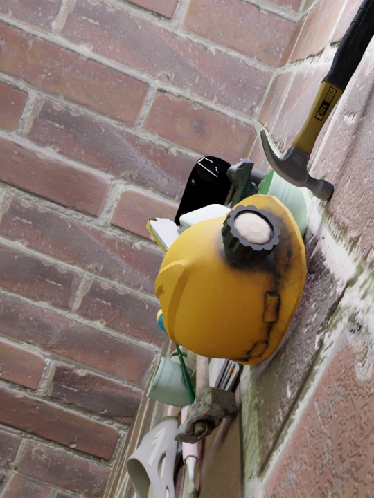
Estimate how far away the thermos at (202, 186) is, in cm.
127.0
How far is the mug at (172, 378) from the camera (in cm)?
124.2
